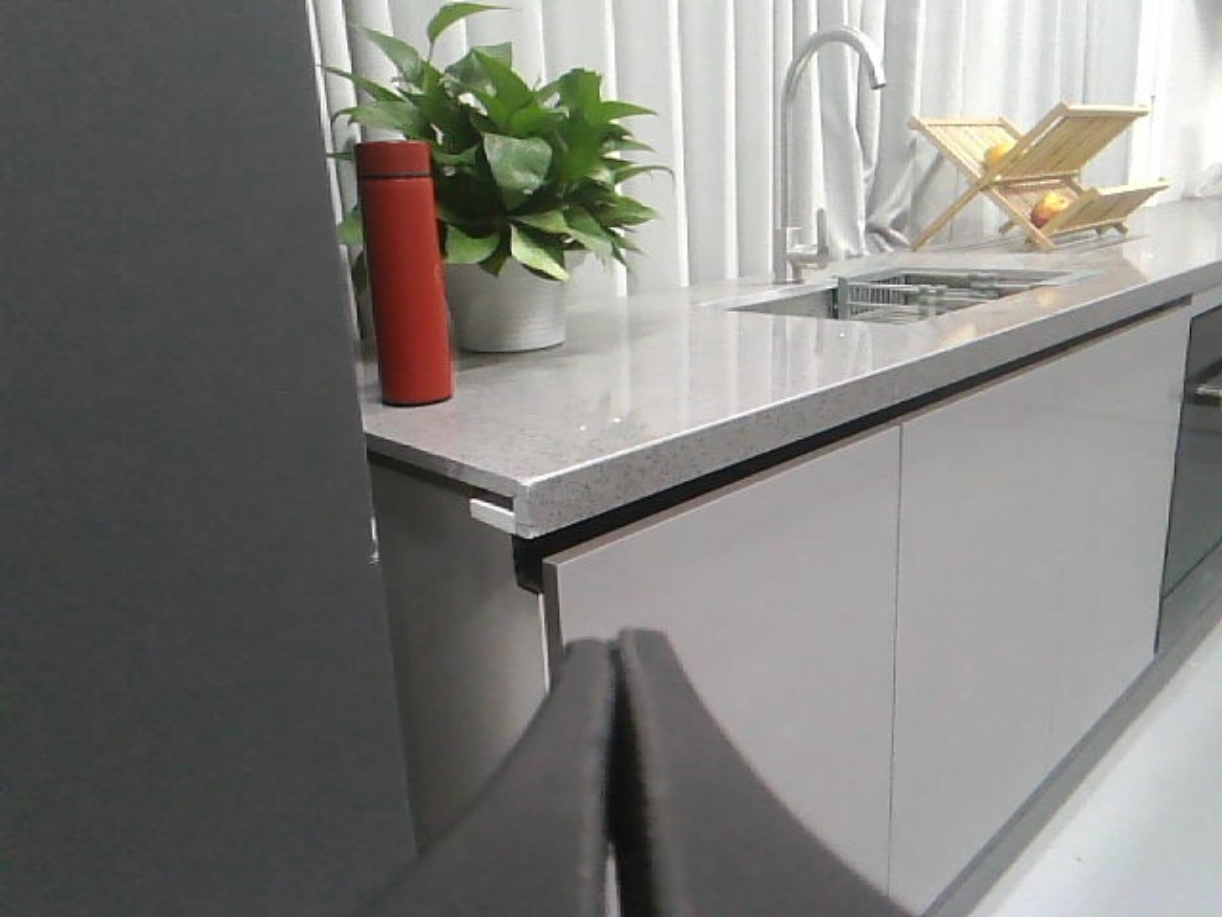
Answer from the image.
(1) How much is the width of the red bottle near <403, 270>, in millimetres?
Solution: 66 mm
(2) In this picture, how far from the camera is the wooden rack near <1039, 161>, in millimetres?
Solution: Depth: 2178 mm.
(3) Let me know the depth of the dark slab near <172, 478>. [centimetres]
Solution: About 44.5 cm.
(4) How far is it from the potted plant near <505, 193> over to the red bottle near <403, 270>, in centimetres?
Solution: Estimated: 20.7 cm.
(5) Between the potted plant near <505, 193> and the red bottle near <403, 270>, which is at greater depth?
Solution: The potted plant sits farther back.
